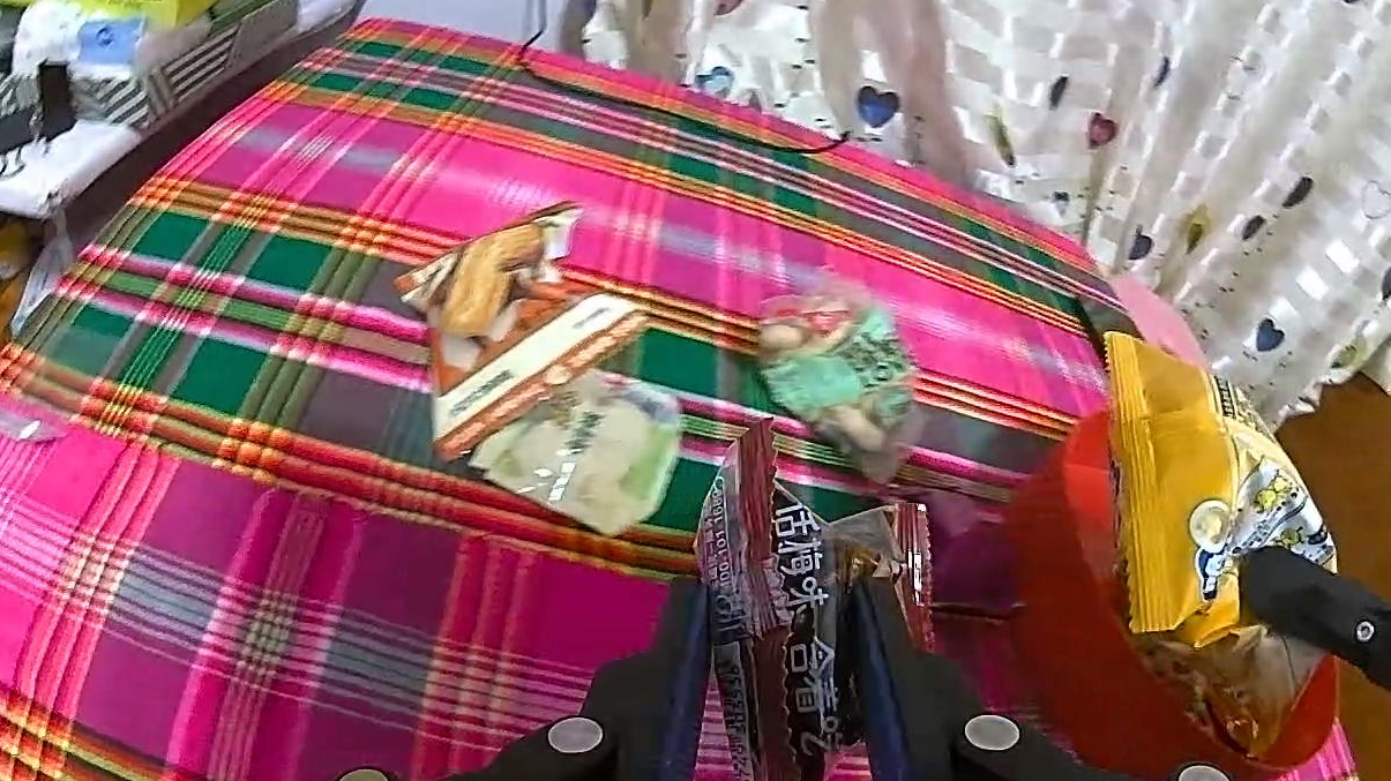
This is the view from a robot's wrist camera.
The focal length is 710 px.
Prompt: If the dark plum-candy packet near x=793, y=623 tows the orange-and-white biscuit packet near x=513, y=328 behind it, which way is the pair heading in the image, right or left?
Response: right

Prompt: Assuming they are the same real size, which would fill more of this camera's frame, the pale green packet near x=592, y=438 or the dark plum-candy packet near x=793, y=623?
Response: the dark plum-candy packet

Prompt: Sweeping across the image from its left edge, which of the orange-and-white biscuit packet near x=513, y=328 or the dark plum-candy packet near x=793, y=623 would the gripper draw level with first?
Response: the orange-and-white biscuit packet

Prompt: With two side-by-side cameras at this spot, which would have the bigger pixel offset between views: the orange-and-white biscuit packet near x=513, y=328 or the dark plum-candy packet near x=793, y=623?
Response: the dark plum-candy packet

